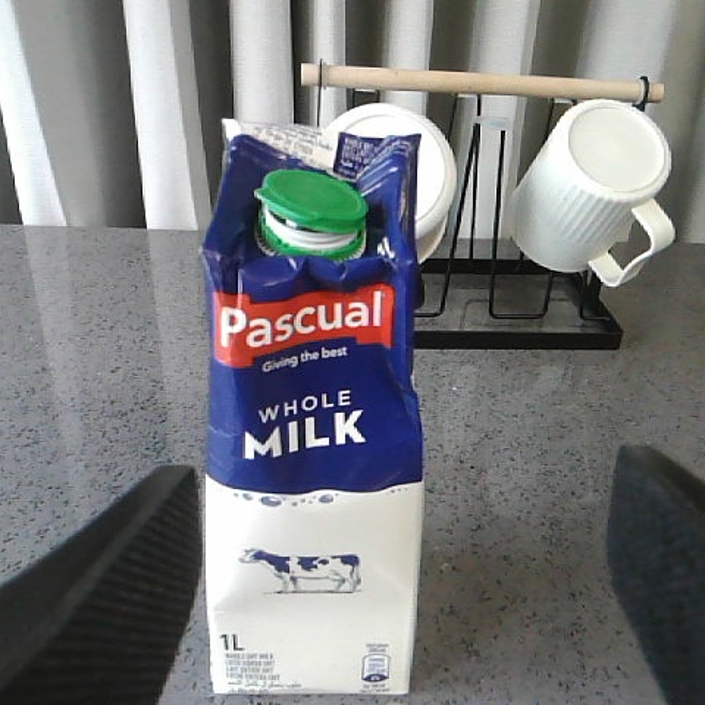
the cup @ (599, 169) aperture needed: 10cm
